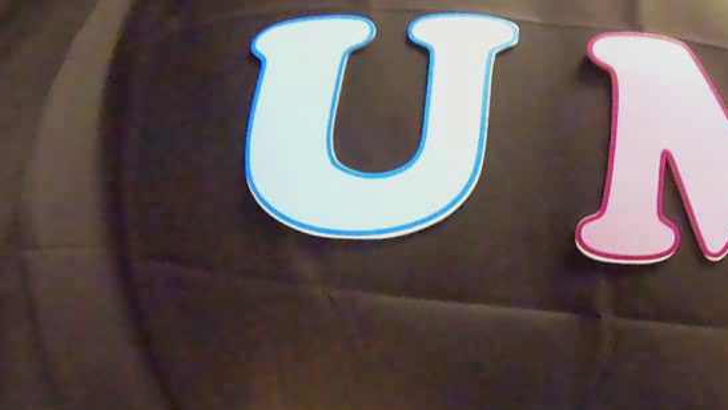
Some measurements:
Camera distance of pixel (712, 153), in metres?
0.34
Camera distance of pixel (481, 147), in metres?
0.43
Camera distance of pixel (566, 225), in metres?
0.40
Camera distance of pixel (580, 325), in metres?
0.39
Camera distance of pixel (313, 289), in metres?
0.49
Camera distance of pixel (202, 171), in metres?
0.55
